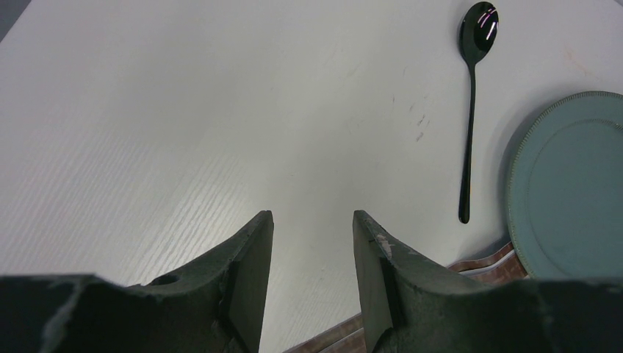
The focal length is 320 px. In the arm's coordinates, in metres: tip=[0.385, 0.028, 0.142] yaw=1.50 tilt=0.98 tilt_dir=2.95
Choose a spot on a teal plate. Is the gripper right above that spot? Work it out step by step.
Teal plate: at (565, 176)
Spot straight below the gripper: (288, 211)
Gap right in the image ≈ 0.280 m
Gap up in the image ≈ 0.032 m
Image right, in the arm's axes = (cos(yaw), sin(yaw)) = (cos(1.50), sin(1.50)) = (0.071, 0.997)
Image up, in the arm's axes = (-sin(yaw), cos(yaw)) = (-0.997, 0.071)
Move = gap right · image right + gap up · image up = 0.280 · (0.071, 0.997) + 0.032 · (-0.997, 0.071) = (-0.012, 0.281) m
Goal = tip + move = (0.385, 0.028) + (-0.012, 0.281) = (0.373, 0.309) m
Length of the move = √((-0.012)² + 0.281²) = 0.281 m
Lined up (within 0.02 m)? 0.281 ≥ 0.02, so no
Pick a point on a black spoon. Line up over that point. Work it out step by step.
Black spoon: at (479, 27)
Spot straight below the gripper: (288, 211)
Gap right in the image ≈ 0.177 m
Gap up in the image ≈ 0.170 m
Image right, in the arm's axes = (cos(yaw), sin(yaw)) = (cos(1.50), sin(1.50)) = (0.071, 0.997)
Image up, in the arm's axes = (-sin(yaw), cos(yaw)) = (-0.997, 0.071)
Move = gap right · image right + gap up · image up = 0.177 · (0.071, 0.997) + 0.170 · (-0.997, 0.071) = (-0.157, 0.189) m
Goal = tip + move = (0.385, 0.028) + (-0.157, 0.189) = (0.228, 0.217) m
Length of the move = √((-0.157)² + 0.189²) = 0.246 m
Lined up to begin with (within 0.02 m)? 0.246 ≥ 0.02, so no
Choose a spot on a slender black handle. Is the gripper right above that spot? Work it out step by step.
Slender black handle: at (466, 187)
Spot straight below the gripper: (288, 211)
Gap right in the image ≈ 0.171 m
Gap up in the image ≈ 0.020 m
Image right, in the arm's axes = (cos(yaw), sin(yaw)) = (cos(1.50), sin(1.50)) = (0.071, 0.997)
Image up, in the arm's axes = (-sin(yaw), cos(yaw)) = (-0.997, 0.071)
Move = gap right · image right + gap up · image up = 0.171 · (0.071, 0.997) + 0.020 · (-0.997, 0.071) = (-0.008, 0.172) m
Goal = tip + move = (0.385, 0.028) + (-0.008, 0.172) = (0.377, 0.200) m
Length of the move = √((-0.008)² + 0.172²) = 0.172 m
Lined up (within 0.02 m)? 0.172 ≥ 0.02, so no
